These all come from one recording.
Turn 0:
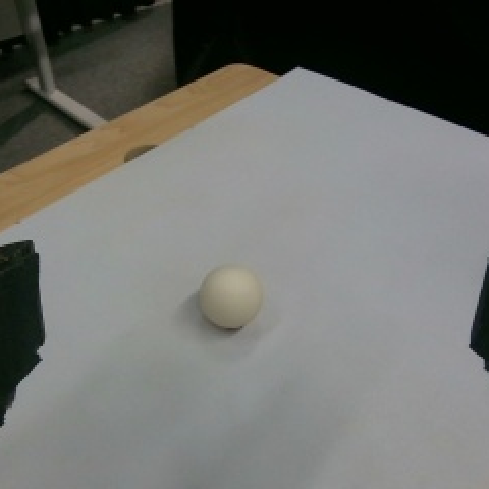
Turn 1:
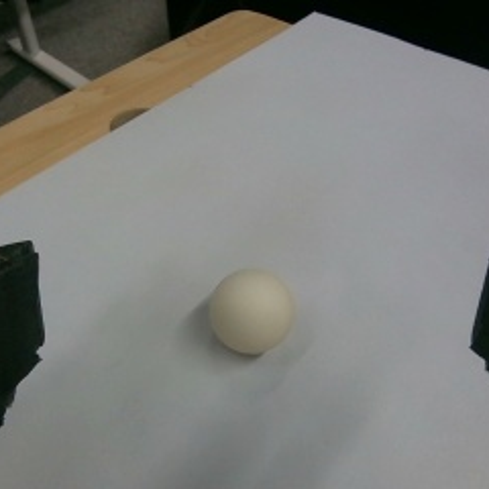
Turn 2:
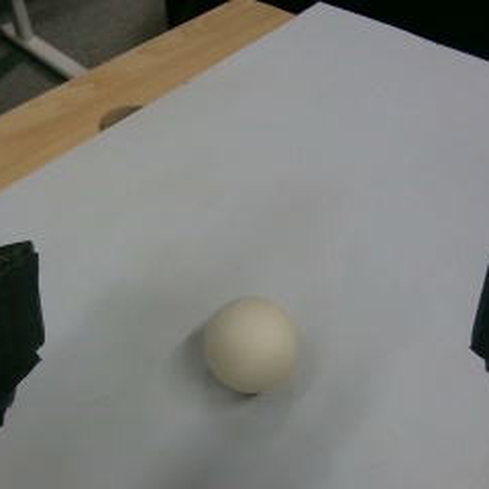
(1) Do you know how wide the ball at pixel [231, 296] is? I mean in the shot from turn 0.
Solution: It measures about 4.0 cm.
